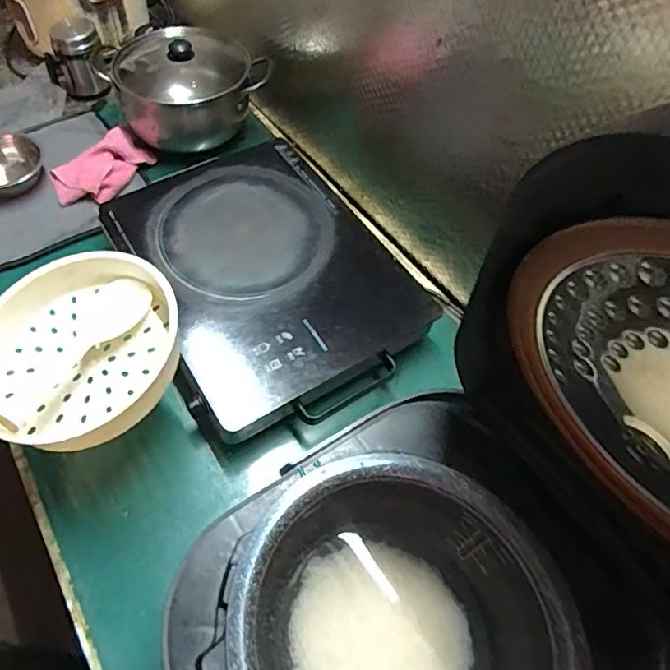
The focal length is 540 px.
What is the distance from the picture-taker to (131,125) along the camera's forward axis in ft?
2.779

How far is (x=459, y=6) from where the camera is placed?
55.8cm

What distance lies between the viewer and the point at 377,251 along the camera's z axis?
0.722 m

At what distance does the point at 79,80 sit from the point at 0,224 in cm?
35.4

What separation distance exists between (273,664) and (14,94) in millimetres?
1101

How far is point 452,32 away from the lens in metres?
0.574

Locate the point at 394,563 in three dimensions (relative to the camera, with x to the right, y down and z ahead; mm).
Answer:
(50, 204, 512)

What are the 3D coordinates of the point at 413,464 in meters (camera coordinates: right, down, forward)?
(0.060, 0.101, 0.446)

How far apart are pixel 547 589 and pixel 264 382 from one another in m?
0.333

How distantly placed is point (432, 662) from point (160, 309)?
40.9 centimetres

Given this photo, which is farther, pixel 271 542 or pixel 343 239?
pixel 343 239

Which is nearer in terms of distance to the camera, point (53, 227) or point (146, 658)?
point (146, 658)

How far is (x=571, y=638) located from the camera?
0.391m

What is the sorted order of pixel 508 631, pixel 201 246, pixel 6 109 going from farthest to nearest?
pixel 6 109 > pixel 201 246 > pixel 508 631

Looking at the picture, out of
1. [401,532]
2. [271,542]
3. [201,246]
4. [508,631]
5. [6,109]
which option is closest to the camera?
[271,542]

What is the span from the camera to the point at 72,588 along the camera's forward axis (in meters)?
0.547

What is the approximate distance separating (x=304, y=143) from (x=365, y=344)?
47.4 centimetres

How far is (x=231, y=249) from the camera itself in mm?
717

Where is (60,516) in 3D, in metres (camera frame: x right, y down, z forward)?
(-0.308, 0.201, 0.584)

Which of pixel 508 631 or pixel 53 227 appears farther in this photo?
pixel 53 227

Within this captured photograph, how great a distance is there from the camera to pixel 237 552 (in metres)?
0.408

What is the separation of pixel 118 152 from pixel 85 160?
5.8cm

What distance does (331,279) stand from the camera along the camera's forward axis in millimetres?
702
